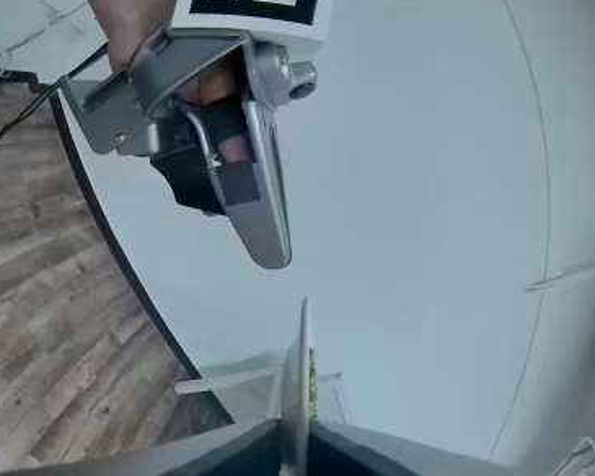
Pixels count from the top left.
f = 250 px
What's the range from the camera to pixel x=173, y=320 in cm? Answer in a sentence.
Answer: I'd say 121.7 cm.
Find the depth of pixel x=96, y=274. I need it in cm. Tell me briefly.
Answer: Depth: 100.6 cm.
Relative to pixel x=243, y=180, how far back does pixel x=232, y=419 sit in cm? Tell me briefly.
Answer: By about 125.0 cm.
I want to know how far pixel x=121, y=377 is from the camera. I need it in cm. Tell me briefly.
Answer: Looks like 88.9 cm.
